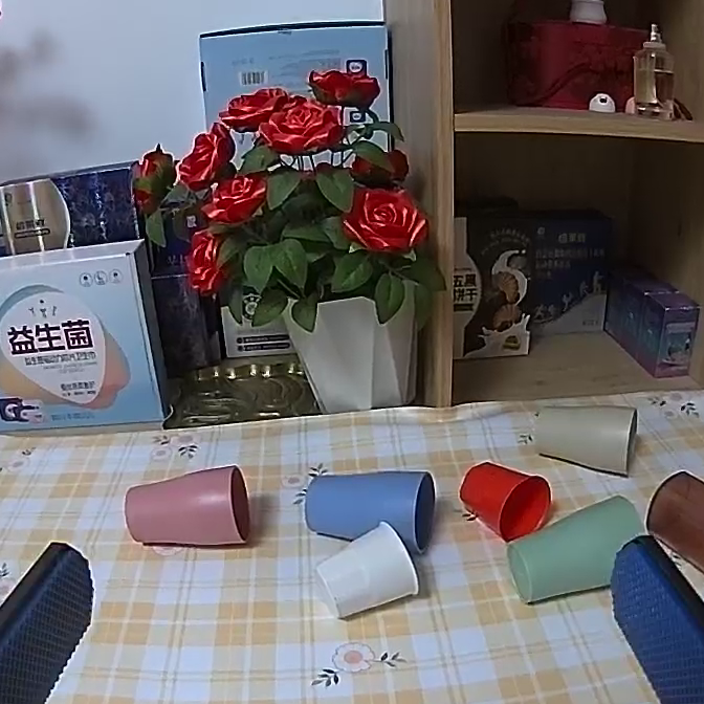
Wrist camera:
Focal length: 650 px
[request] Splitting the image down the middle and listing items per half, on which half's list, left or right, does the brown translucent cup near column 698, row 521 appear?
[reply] Right
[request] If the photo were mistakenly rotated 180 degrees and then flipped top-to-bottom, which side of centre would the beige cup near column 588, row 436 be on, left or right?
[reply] Left
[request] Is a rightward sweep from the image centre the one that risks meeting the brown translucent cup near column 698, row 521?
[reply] Yes
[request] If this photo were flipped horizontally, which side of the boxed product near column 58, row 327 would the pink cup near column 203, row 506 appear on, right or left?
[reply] Left
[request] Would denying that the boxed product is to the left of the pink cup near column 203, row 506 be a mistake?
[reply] Yes
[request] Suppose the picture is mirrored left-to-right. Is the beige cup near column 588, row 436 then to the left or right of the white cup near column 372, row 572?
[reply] Left
